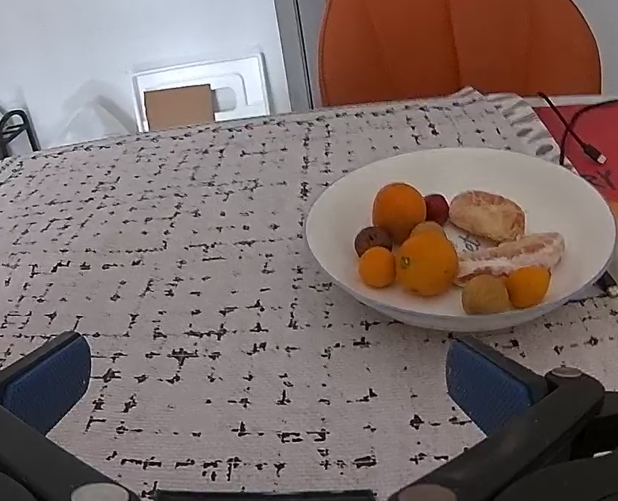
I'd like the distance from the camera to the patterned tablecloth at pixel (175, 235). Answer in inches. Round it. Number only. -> 18
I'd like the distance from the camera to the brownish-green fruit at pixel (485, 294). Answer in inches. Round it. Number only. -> 12
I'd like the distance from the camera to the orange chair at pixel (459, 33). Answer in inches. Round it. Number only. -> 33
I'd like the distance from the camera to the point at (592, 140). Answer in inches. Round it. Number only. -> 20
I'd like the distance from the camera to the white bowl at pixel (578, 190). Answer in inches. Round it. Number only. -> 14
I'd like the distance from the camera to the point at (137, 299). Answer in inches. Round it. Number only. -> 15
